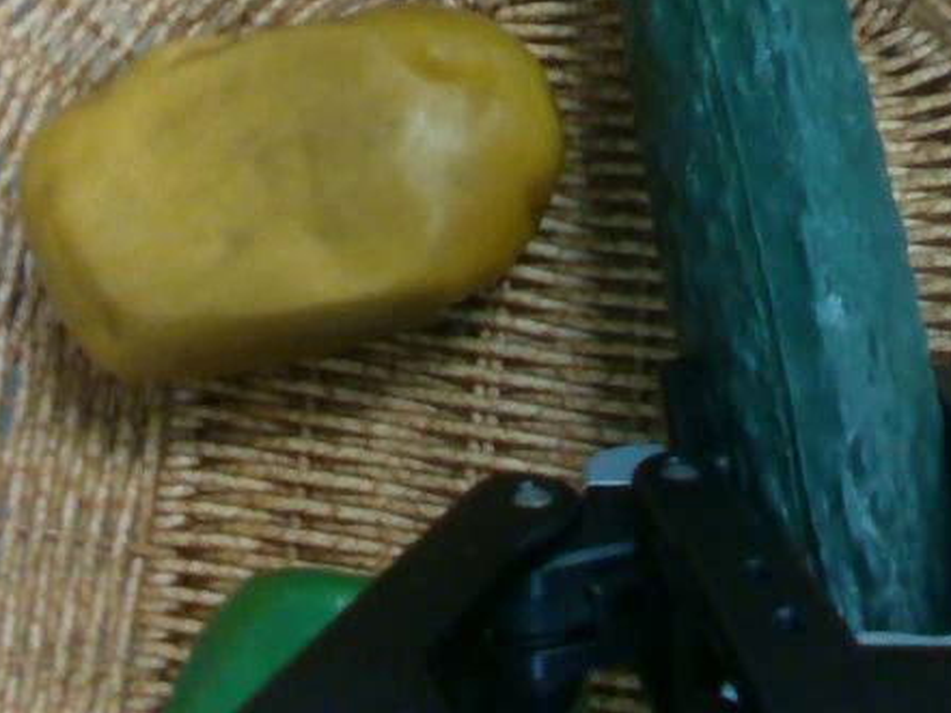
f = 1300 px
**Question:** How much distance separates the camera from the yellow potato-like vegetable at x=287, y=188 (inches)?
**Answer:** 8.1 in

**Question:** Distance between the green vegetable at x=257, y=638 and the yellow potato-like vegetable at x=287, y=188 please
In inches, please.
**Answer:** 2.7 in

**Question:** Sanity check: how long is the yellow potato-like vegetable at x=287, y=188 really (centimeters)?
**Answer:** 8.9 cm

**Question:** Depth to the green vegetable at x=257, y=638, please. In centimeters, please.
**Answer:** 18.4 cm

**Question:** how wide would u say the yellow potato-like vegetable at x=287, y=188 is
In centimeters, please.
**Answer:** 5.5 cm

